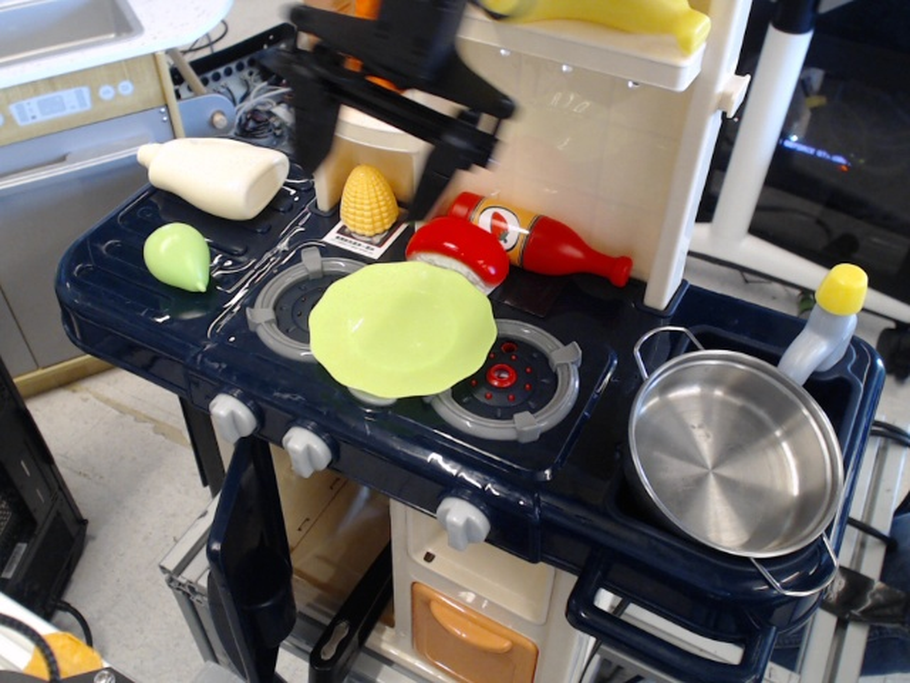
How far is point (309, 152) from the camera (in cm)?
38.0
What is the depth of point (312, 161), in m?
0.386
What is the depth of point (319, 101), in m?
0.360
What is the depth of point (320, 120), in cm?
37.1
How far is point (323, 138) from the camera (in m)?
0.388
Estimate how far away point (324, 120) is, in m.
0.378
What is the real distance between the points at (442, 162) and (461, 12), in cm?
6.0
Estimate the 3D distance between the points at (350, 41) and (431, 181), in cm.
6.5
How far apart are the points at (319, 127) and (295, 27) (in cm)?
4.2
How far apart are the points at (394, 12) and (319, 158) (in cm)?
8.8
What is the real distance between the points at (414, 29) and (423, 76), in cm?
1.9
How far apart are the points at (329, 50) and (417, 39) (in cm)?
5.0
